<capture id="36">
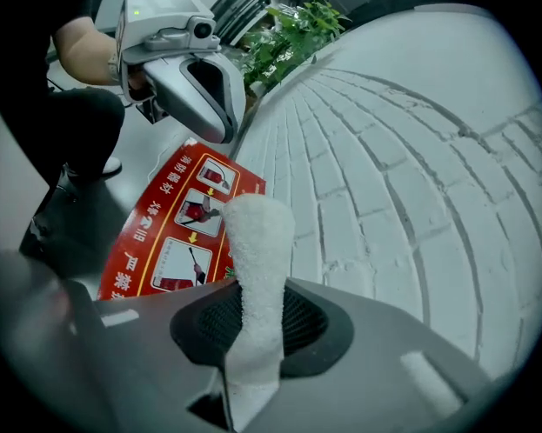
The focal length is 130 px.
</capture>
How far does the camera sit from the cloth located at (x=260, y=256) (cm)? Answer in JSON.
{"result_cm": 8.8}
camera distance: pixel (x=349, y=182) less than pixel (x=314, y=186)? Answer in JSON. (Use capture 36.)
{"result": true}
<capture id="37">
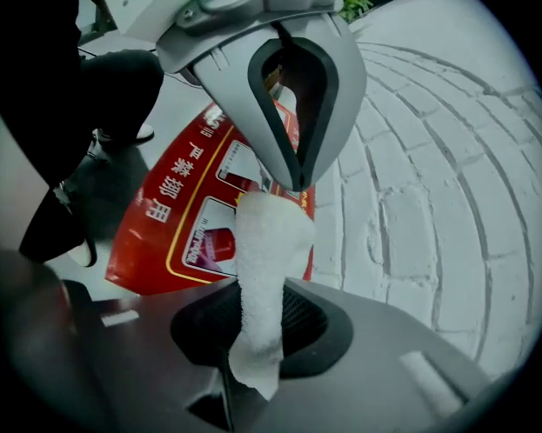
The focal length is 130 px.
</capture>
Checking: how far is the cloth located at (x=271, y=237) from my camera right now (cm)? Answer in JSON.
{"result_cm": 9.3}
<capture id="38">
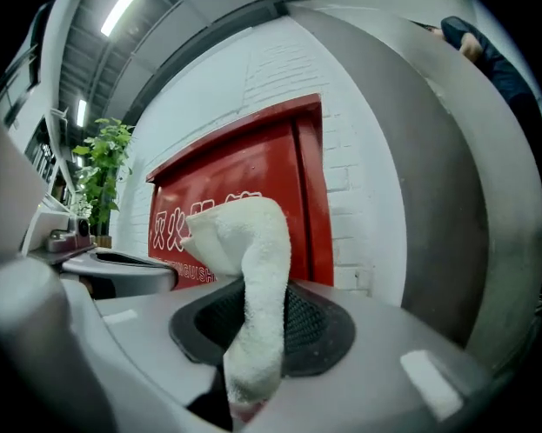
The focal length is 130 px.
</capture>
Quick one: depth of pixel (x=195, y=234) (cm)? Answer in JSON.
{"result_cm": 10.8}
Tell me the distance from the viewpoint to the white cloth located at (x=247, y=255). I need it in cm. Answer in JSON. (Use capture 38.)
{"result_cm": 9.0}
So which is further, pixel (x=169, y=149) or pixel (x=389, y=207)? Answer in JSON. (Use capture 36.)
{"result": "pixel (x=169, y=149)"}
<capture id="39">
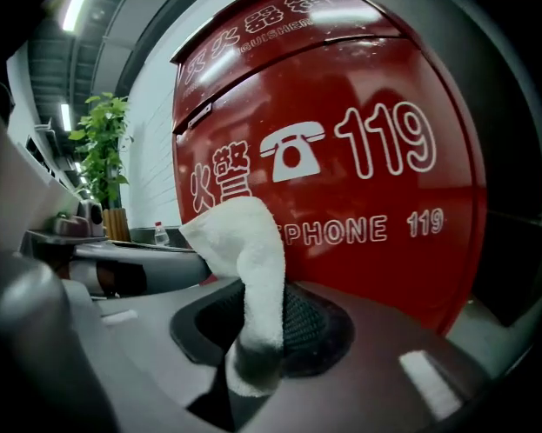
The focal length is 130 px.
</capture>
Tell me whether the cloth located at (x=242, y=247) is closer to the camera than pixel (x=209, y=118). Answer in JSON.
{"result": true}
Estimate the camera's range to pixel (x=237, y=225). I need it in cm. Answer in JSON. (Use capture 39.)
{"result_cm": 9.6}
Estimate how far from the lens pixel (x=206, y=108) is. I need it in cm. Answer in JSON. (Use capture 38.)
{"result_cm": 59.4}
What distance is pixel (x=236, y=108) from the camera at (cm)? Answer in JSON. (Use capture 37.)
{"result_cm": 5.7}
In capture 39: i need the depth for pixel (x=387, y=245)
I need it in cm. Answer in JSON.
{"result_cm": 7.3}
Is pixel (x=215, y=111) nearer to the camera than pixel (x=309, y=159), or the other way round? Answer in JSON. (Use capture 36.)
{"result": "pixel (x=215, y=111)"}
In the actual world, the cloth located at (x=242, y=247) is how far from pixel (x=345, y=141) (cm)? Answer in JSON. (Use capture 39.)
{"result_cm": 10.3}
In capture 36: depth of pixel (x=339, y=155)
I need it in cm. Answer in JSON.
{"result_cm": 24.8}
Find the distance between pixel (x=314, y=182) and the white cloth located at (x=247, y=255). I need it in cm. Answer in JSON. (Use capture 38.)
{"result_cm": 8.5}
